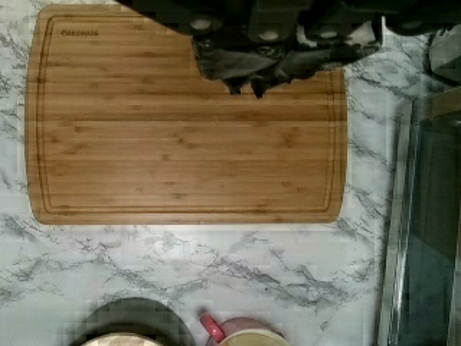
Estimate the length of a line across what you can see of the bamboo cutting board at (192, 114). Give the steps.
True span ≈ 42.0 cm
Edges: (25, 114), (346, 114)
Span in pixels = 346 - 25 = 321 px
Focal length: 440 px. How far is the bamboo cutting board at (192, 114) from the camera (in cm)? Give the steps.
Distance from the camera = focal length * true span / span in pixels = 440 * 42.0 / 321 = 57.6 cm
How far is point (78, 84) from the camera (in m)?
0.585
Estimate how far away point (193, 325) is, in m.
0.577
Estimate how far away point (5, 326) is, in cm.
57.1
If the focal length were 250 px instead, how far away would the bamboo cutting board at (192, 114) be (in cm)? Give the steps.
Distance from the camera = focal length * true span / span in pixels = 250 * 42.0 / 321 = 32.7 cm
